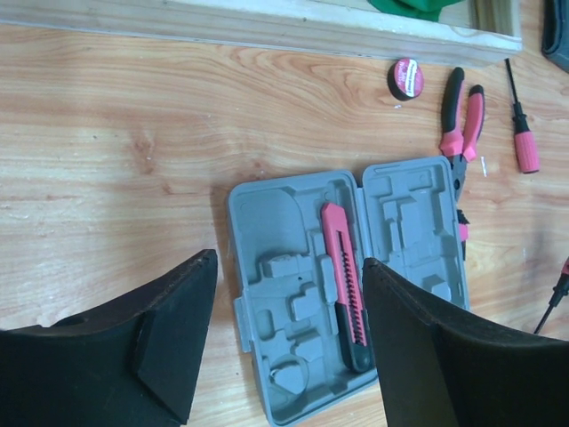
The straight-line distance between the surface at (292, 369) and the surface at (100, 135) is 24 centimetres.
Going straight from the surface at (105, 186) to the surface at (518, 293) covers 51 centimetres.
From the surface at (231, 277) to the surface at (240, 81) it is 17 centimetres.
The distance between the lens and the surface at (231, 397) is 29 centimetres.
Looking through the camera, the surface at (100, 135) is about 25 centimetres away.
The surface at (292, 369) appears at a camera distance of 30 centimetres.
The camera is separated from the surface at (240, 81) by 29 centimetres.
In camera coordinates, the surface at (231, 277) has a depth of 29 centimetres.
